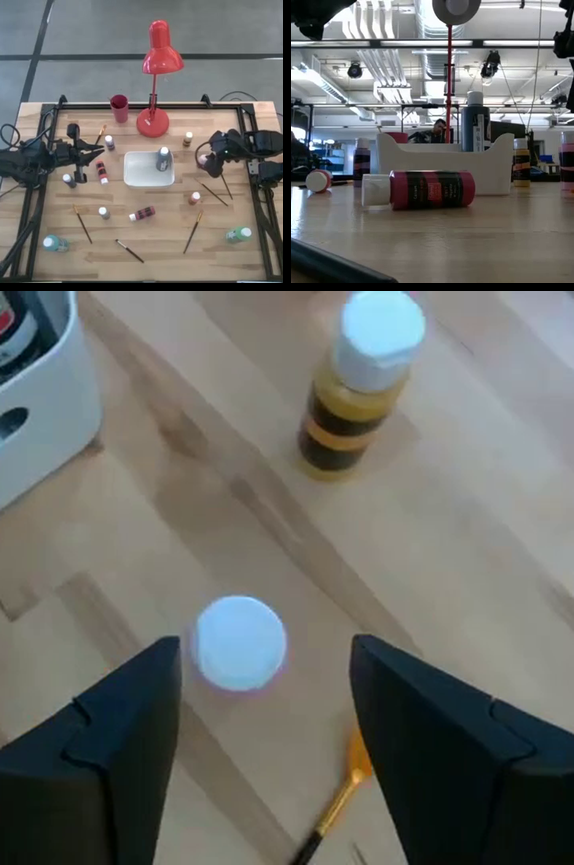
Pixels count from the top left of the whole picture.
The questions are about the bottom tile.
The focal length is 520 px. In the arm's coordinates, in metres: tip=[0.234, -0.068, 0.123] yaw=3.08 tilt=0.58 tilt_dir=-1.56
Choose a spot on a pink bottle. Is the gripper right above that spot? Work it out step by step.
Pink bottle: pixel (239, 640)
Where the gripper would land: (273, 667)
Gap right in the picture ≈ -0.008 m
Gap up in the picture ≈ 0.007 m
Picture right, in the arm's axes = (cos(yaw), sin(yaw)) = (cos(3.08), sin(3.08)) = (-0.998, 0.062)
Picture up, in the arm's axes = (-sin(yaw), cos(yaw)) = (-0.062, -0.998)
Move = gap right * picture right + gap up * picture up = -0.008 * (-0.998, 0.062) + 0.007 * (-0.062, -0.998) = (0.008, -0.007) m
Goal = tip + move = (0.234, -0.068) + (0.008, -0.007) = (0.242, -0.075) m
Length of the move = sqrt(0.008^2 + (-0.007)^2) = 0.011 m
Lined up (within 0.02 m)? 0.011 < 0.02, so yes
